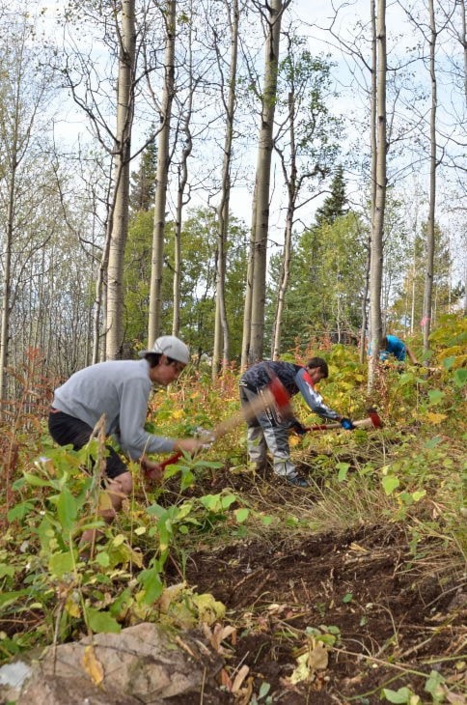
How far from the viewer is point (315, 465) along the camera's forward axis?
516 centimetres

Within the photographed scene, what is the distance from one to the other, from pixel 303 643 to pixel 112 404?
175 cm

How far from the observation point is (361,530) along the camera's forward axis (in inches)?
140

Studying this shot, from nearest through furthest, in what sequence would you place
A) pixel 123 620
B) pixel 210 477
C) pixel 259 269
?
pixel 123 620 < pixel 210 477 < pixel 259 269

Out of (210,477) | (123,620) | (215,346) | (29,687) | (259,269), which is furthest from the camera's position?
(215,346)

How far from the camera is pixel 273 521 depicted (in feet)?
12.7

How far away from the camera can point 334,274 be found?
102 ft

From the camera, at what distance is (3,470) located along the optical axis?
11.2 ft

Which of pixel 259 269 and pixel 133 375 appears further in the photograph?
pixel 259 269

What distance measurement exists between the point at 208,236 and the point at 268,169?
22056 millimetres

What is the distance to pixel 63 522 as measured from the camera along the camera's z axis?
2105 mm

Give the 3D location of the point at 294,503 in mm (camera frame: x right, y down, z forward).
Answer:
(468, 1154, 4418)

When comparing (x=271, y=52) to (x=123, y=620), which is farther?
(x=271, y=52)

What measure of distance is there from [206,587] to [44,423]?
2.94m

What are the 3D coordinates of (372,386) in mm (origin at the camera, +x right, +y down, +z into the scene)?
(1492, 366, 6184)

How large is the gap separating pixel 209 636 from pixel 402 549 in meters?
1.26

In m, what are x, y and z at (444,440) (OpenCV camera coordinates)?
(1.55, 0.65, 4.25)

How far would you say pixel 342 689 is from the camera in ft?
7.02

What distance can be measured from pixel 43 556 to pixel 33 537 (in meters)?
0.54

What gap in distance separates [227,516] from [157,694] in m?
1.90

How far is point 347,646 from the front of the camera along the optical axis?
240 centimetres

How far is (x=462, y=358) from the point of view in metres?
5.30

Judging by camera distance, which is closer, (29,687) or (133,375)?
(29,687)
